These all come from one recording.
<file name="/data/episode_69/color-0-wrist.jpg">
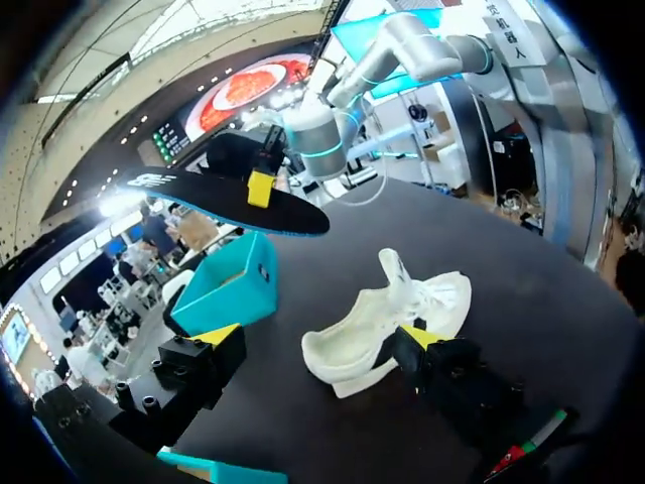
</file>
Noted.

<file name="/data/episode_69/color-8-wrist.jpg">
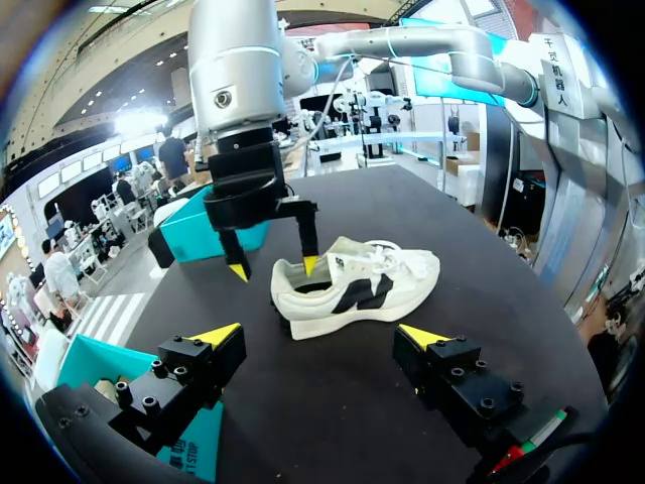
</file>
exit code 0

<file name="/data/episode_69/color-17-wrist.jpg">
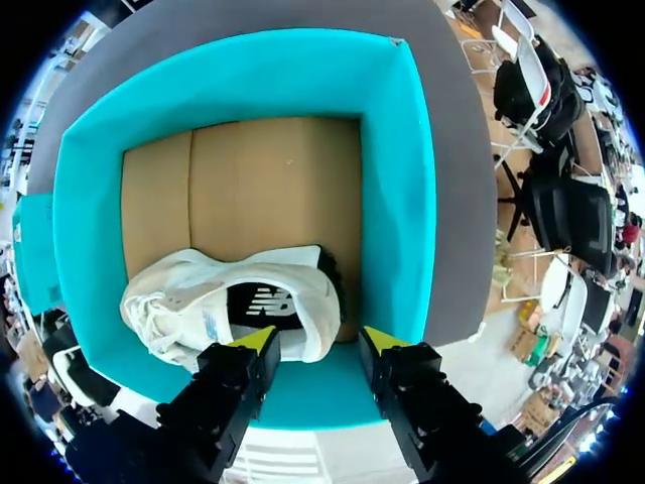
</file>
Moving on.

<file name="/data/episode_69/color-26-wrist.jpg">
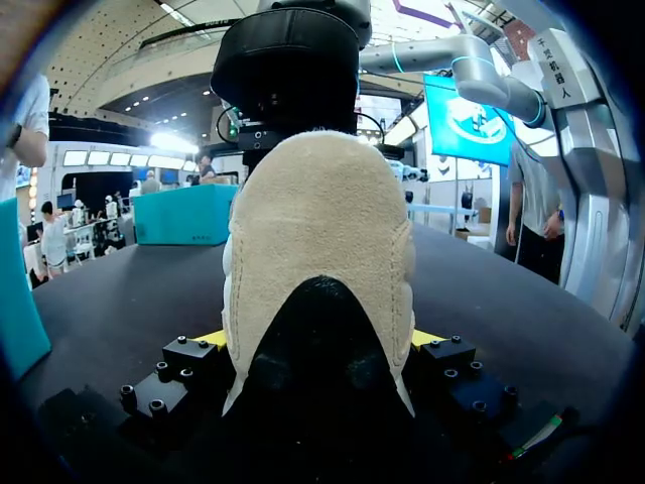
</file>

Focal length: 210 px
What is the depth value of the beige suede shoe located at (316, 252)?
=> approx. 6.2 centimeters
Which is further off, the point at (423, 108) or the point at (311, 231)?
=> the point at (423, 108)
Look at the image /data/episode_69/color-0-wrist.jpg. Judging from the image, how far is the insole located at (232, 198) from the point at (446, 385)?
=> approx. 22.1 centimeters
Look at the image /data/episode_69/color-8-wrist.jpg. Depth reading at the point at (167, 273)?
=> approx. 54.1 centimeters
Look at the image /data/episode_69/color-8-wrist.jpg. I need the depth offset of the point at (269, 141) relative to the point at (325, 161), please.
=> approx. -437.3 centimeters
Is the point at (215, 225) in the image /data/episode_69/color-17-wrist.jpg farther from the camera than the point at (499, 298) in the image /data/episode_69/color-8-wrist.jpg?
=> no
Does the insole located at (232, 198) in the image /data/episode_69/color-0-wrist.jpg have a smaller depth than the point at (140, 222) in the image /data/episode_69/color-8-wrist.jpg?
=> yes
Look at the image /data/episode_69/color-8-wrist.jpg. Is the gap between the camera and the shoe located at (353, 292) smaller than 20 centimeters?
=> no
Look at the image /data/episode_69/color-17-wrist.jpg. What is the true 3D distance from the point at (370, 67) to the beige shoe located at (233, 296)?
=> approx. 24.5 centimeters
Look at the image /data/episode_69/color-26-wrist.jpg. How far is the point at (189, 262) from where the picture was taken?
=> approx. 32.7 centimeters
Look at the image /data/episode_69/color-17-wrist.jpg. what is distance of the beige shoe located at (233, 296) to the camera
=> approx. 20.2 centimeters
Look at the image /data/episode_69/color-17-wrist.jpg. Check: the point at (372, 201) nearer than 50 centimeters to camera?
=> yes
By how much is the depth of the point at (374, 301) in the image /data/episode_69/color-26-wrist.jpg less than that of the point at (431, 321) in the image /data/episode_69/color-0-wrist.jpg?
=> 20.1 centimeters
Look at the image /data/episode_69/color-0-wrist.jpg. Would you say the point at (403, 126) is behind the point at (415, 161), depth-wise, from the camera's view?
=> no
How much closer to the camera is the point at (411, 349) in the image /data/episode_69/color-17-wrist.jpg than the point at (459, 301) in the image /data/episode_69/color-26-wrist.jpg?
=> 11.3 centimeters
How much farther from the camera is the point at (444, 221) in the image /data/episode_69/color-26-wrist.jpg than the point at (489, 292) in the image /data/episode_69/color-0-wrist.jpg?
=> 331.9 centimeters
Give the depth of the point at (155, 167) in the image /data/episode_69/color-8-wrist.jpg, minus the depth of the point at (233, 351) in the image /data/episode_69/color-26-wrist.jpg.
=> 420.9 centimeters
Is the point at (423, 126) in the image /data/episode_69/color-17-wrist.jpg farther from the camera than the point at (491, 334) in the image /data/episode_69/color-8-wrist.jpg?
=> no
